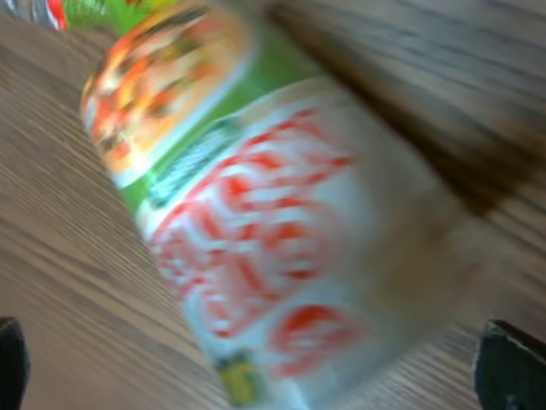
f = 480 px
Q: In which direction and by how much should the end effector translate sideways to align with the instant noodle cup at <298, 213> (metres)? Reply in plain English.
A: 0.012 m right.
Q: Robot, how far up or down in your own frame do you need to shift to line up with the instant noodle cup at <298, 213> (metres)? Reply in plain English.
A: 0.015 m up in the tool frame.
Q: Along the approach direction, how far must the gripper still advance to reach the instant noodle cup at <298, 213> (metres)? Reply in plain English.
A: That'd be 0.027 m.
